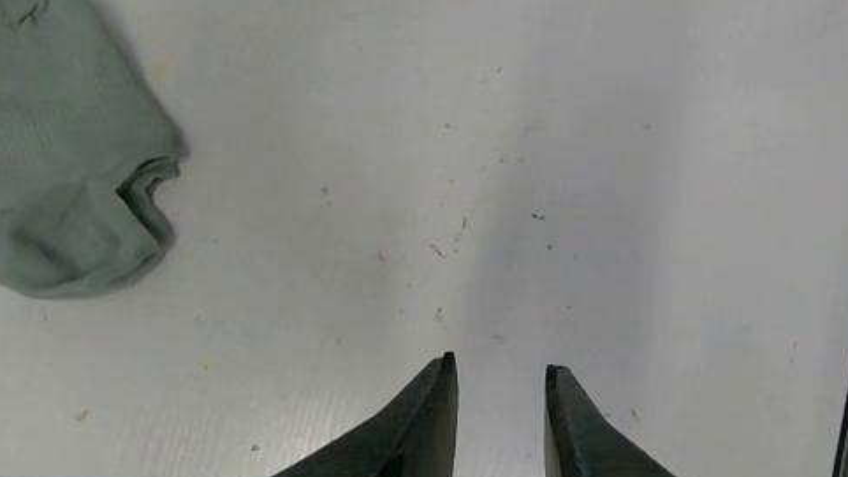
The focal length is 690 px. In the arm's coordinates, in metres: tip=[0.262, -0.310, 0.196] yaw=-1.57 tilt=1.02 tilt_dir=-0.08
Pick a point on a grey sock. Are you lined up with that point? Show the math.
Grey sock: pixel (71, 141)
Spot straight below the gripper: (466, 385)
Offset right in the image ~ -0.180 m
Offset up in the image ~ 0.105 m
Image right, in the arm's axes = (cos(yaw), sin(yaw)) = (cos(-1.57), sin(-1.57)) = (0.001, -1.000)
Image up, in the arm's axes = (-sin(yaw), cos(yaw)) = (1.000, 0.001)
Move = offset right * image right + offset up * image up = -0.180 * (0.001, -1.000) + 0.105 * (1.000, 0.001) = (0.105, 0.180) m
Target = tip + move = (0.262, -0.310) + (0.105, 0.180) = (0.367, -0.130) m
Distance to move = sqrt(0.105**2 + 0.180**2) = 0.208 m
Lined up (within 0.02 m)? 0.208 >= 0.02, so no
